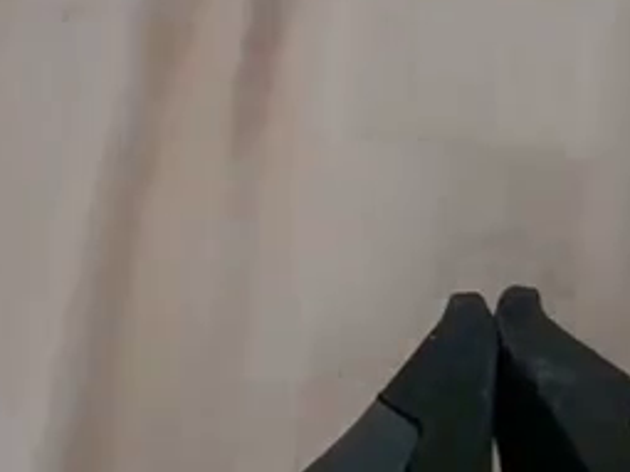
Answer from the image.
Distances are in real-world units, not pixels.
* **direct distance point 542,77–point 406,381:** 7.9 centimetres.
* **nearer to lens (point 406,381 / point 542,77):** Point 406,381.
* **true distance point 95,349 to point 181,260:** 2.2 centimetres.
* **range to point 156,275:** 15.0 centimetres.
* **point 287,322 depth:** 14.3 centimetres.
